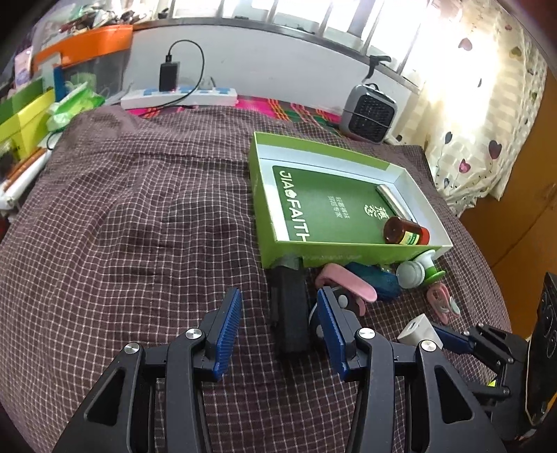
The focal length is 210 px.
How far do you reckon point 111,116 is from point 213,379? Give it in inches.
About 14.1 inches apart.
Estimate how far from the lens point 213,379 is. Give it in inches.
I'd estimate 2.5 inches.
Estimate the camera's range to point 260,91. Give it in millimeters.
I'd estimate 493 millimeters.
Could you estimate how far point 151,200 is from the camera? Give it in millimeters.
The camera is 165 millimeters from point 151,200.
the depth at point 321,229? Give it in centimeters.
19.6 centimeters.
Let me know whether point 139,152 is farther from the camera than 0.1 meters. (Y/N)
Y
